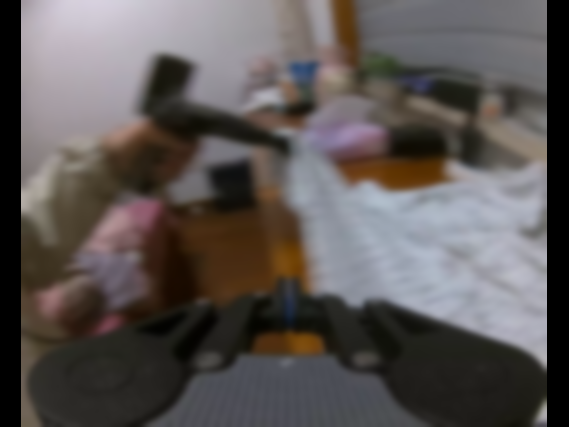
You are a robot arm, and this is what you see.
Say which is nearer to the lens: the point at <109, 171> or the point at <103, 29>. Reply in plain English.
Of the point at <103, 29> and the point at <109, 171>, the one nearer the lens is the point at <109, 171>.
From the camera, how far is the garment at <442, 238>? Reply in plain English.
Seen from the camera, the garment at <442, 238> lies at a depth of 10.6 inches.
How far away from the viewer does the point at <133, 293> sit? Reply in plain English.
Along the camera's viewing axis, the point at <133, 293> is 28.9 inches out.
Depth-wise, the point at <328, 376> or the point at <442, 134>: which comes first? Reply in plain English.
Between the point at <328, 376> and the point at <442, 134>, the one that comes first in depth is the point at <328, 376>.
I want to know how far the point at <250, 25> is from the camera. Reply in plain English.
From the viewpoint of this photo, the point at <250, 25> is 53.8 inches away.
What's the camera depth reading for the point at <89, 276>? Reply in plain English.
The range from the camera to the point at <89, 276> is 24.0 inches.
